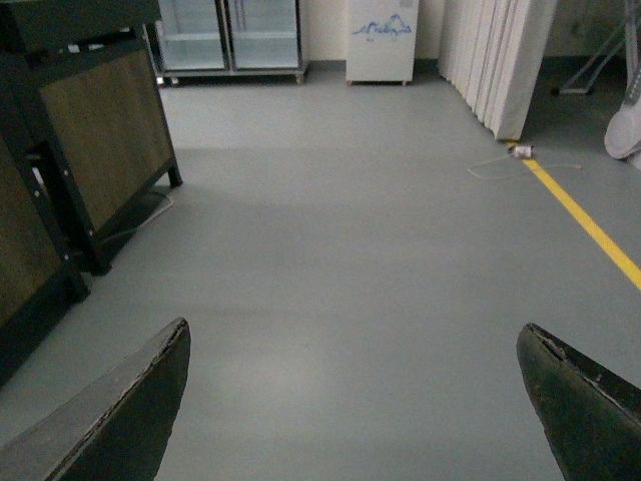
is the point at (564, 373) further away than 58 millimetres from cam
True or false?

True.

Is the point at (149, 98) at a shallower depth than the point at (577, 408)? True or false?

False.

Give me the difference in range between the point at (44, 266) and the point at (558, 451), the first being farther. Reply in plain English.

929 millimetres.

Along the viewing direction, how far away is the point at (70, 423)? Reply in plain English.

It's 64 millimetres away.

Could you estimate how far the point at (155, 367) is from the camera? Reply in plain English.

80 millimetres, roughly.

